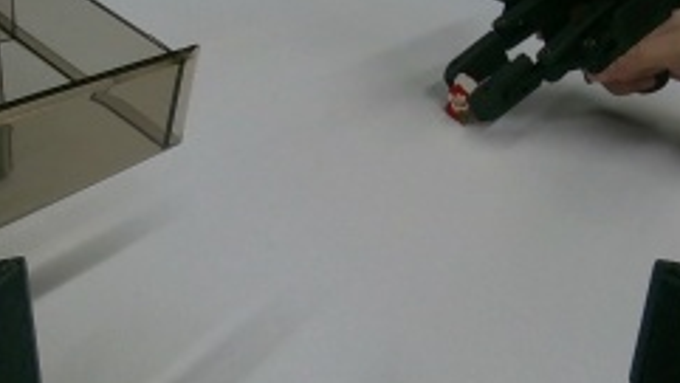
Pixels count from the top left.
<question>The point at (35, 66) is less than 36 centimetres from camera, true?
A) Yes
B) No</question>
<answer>A)</answer>
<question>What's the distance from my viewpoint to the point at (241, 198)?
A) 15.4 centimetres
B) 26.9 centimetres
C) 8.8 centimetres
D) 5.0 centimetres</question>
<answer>B)</answer>
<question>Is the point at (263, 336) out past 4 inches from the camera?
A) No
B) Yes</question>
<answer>B)</answer>
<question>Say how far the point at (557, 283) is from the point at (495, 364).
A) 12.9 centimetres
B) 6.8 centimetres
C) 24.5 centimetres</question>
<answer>B)</answer>
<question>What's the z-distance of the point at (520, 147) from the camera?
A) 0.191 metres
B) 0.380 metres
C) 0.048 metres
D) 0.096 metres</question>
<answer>B)</answer>
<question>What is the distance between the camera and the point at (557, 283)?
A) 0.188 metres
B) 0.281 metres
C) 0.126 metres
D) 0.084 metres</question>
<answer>B)</answer>
